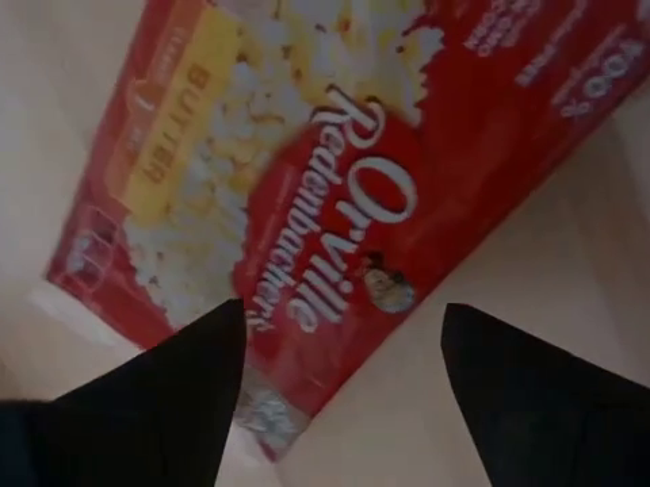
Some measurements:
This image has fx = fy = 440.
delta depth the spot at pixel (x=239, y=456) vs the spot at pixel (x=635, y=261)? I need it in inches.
The spot at pixel (x=239, y=456) sits 2.5 in further back.
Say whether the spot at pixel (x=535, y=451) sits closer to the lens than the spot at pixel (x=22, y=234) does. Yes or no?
yes
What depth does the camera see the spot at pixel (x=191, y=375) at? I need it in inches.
Close to 2.7 in.
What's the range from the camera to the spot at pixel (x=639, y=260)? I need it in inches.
Roughly 5.0 in from the viewpoint.
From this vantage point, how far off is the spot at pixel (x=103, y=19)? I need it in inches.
Roughly 5.5 in from the viewpoint.
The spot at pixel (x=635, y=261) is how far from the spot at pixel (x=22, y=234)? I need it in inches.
My estimate is 8.7 in.
